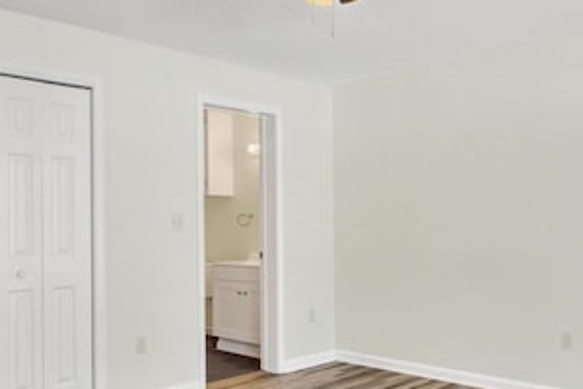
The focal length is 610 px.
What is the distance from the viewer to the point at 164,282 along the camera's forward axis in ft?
13.8

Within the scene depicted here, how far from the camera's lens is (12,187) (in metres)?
3.59

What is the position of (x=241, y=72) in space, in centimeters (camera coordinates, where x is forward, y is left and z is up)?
(480, 38, 94)

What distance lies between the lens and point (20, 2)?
3.46 metres

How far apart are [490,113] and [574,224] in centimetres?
101

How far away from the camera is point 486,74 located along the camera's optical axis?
14.7 ft

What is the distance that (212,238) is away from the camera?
7.41 metres

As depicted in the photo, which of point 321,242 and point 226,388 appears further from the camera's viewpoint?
point 321,242

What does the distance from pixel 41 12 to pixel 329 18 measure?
1686 millimetres

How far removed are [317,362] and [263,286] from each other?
0.84 metres

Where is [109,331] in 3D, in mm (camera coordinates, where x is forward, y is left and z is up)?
(3910, 1172, -890)

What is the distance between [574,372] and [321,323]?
214cm

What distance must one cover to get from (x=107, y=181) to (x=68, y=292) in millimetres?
739

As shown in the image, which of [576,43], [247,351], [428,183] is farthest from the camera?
[247,351]

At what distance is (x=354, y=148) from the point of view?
536 centimetres

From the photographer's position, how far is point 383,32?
13.0 ft

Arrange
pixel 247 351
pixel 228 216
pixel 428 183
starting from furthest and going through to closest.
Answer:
pixel 228 216 > pixel 247 351 > pixel 428 183

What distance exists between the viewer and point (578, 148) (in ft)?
13.2

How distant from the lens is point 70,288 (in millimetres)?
3782

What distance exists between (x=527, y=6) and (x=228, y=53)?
6.65ft

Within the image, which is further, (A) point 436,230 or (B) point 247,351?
(B) point 247,351

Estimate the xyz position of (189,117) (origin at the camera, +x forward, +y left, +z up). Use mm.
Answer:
(4416, 730, 546)

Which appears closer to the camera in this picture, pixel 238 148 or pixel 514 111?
pixel 514 111
